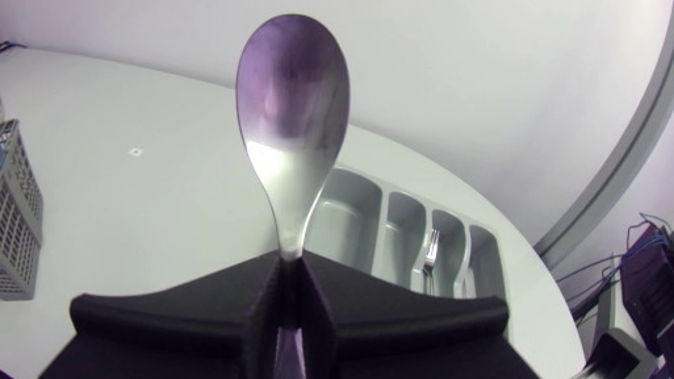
What is the depth value of the surface at 523,273?
1) 45.7 centimeters
2) 29.0 centimeters
3) 113.6 centimeters
4) 72.1 centimeters
1) 45.7 centimeters

Estimate the camera's range to the surface at 476,249.
1) 107.2 centimeters
2) 171.0 centimeters
3) 42.1 centimeters
4) 67.2 centimeters
3) 42.1 centimeters

60 centimeters: is the surface at 193,158 farther than that from the camera?
1) Yes
2) No
2) No

